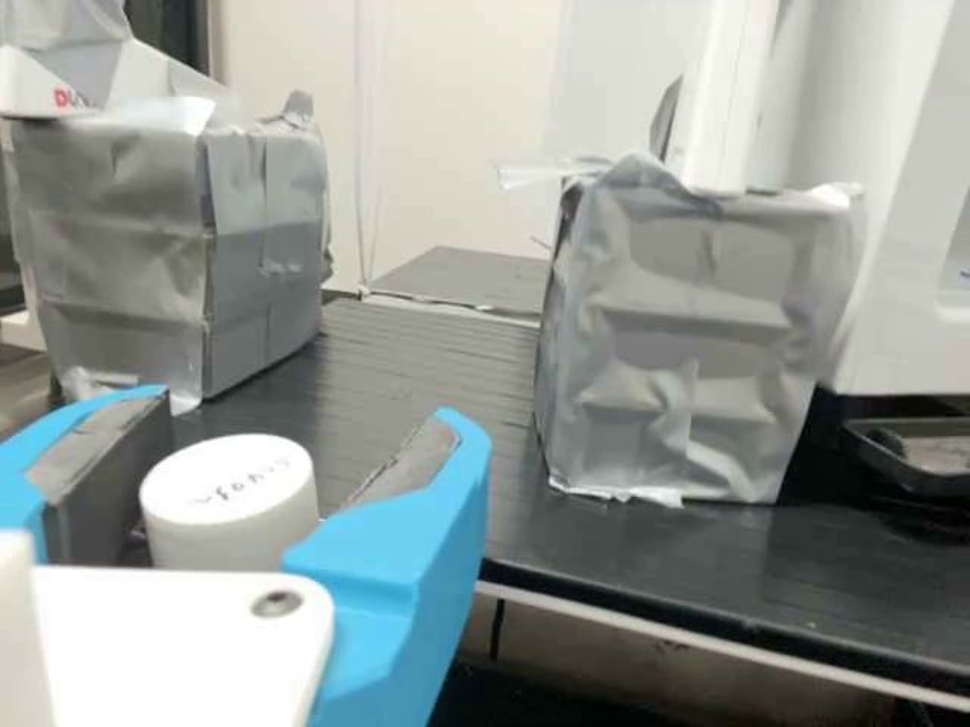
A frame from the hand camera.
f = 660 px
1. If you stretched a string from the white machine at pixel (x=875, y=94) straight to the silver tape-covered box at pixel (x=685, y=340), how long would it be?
111 mm
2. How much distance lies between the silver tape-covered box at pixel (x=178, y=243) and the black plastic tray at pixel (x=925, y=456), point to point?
297 mm
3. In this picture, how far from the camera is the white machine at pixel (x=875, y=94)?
237 mm
